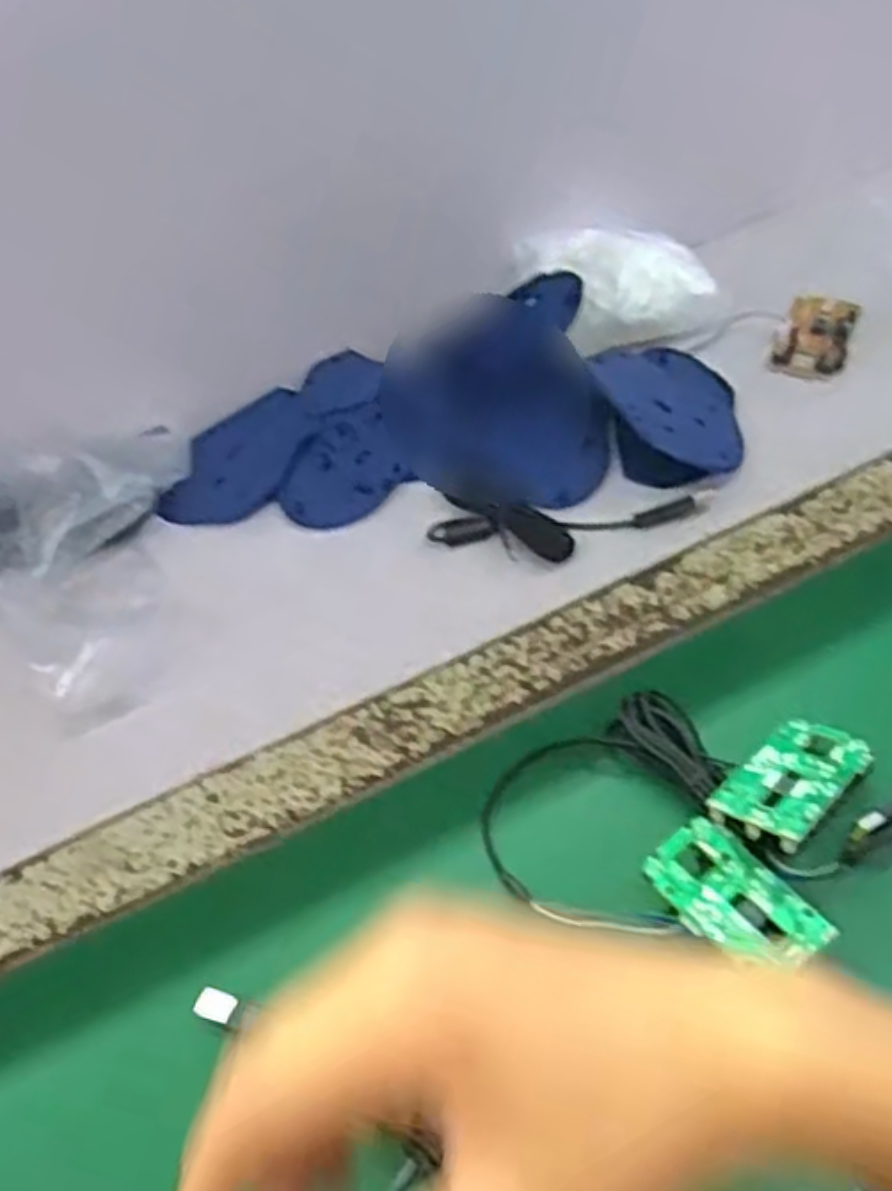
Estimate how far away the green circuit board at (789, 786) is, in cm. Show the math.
Endpoints: (837, 729), (742, 836)
Physical size ≈ 6.5 cm
Size in pixels = √((837 - 742)² + (836 - 729)²) = 143 px
Focal length ≈ 1050 px
Depth = focal length × physical size / size in pixels = 1050 × 6.5 / 143 = 47.7 cm
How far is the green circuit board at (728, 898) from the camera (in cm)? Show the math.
Endpoints: (669, 836), (807, 960)
Physical size ≈ 8.0 cm
Size in pixels = √((807 - 669)² + (960 - 836)²) = 186 px
Depth = focal length × physical size / size in pixels = 1050 × 8.0 / 186 = 45.2 cm
